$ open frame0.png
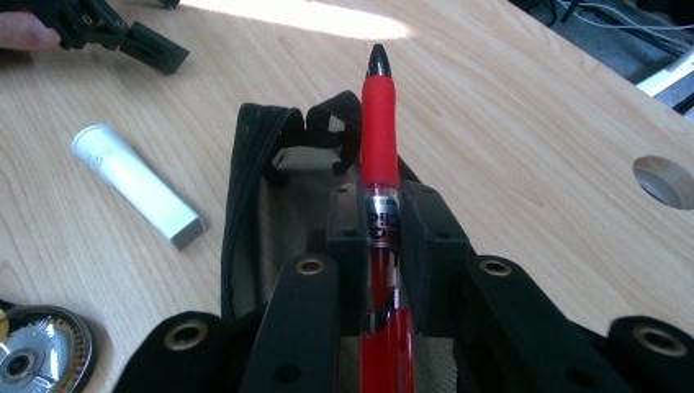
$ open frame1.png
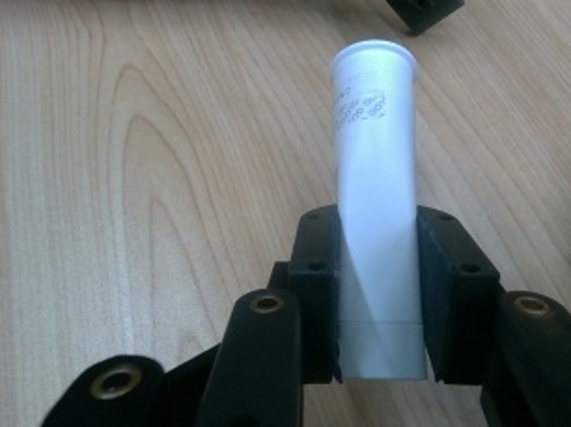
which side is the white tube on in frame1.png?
Right
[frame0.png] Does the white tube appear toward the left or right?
Left
